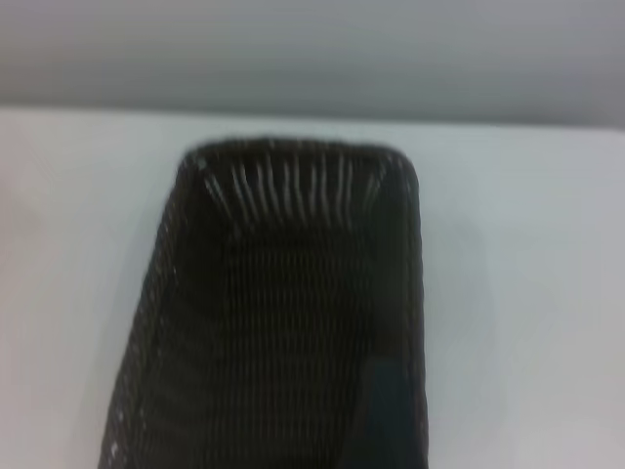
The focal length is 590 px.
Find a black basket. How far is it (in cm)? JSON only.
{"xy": [283, 287], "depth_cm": 52.0}
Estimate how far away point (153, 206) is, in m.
0.60
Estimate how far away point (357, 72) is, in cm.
67.3
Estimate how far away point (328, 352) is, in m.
0.48
